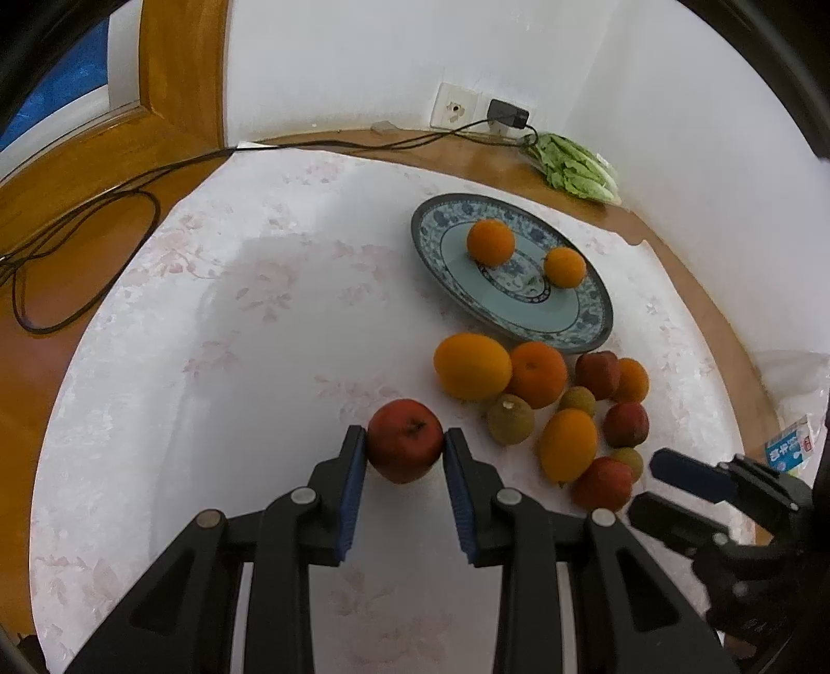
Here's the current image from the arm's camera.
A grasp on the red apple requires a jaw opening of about 1 inch.
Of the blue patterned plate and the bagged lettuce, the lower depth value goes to the blue patterned plate.
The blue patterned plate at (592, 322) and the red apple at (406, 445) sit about 7 inches from each other.
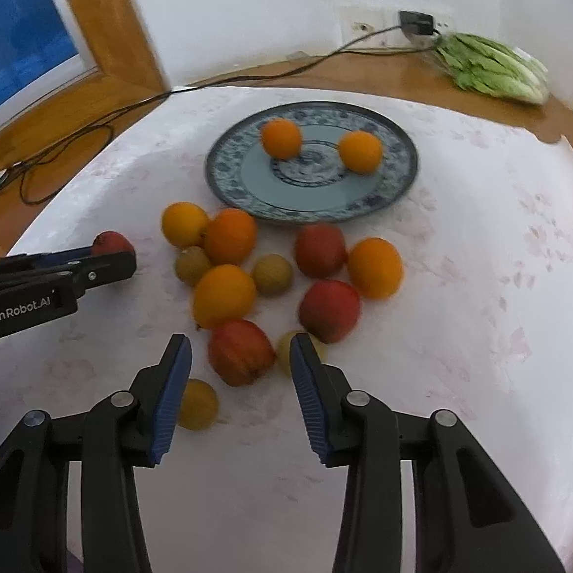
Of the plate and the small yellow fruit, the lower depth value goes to the small yellow fruit.
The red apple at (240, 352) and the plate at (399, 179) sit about 7 inches from each other.
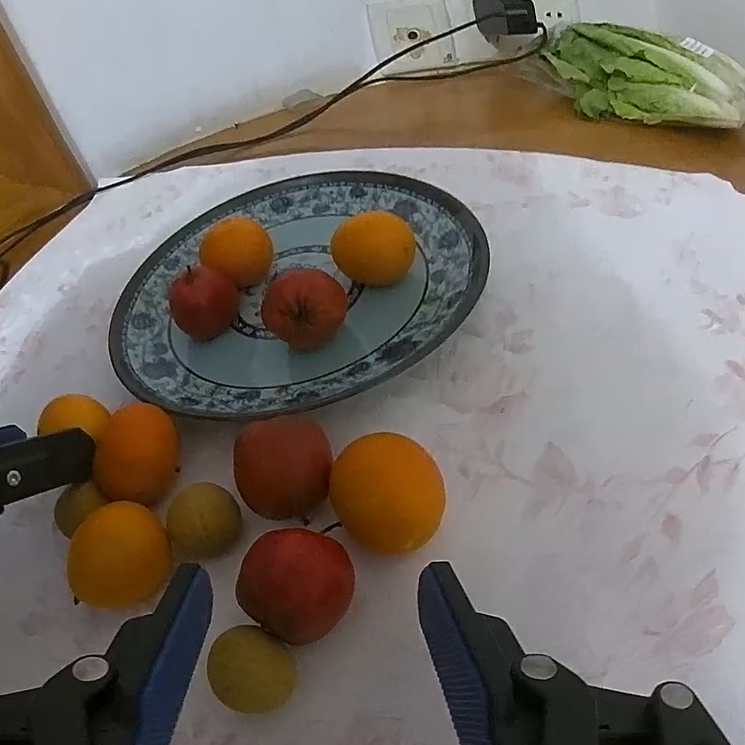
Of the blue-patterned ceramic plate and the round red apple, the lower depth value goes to the round red apple.
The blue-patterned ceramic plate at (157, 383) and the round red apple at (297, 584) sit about 4 inches from each other.
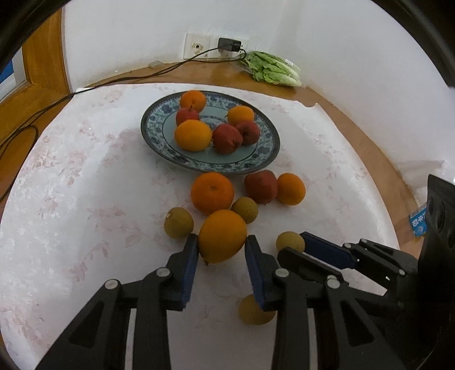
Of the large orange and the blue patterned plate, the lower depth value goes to the large orange.
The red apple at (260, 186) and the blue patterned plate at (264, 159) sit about 2 inches from each other.
